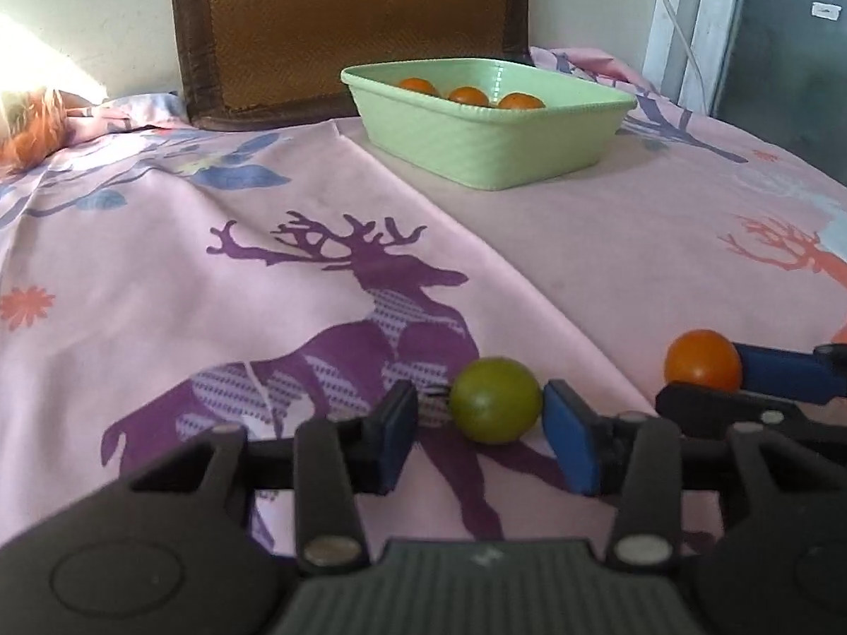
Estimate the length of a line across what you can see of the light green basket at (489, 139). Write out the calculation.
True span ≈ 18.2 cm
Edge pixels: (365, 130), (626, 113)
Span in pixels = √((626 − 365)² + (130 − 113)²) = 262 px
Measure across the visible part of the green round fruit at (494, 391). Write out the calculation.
True span ≈ 2.6 cm
Edge pixels: (494, 357), (494, 445)
Span in pixels = 445 − 357 = 88 px
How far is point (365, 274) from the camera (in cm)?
21.7
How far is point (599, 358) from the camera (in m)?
0.191
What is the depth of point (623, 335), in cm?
20.9
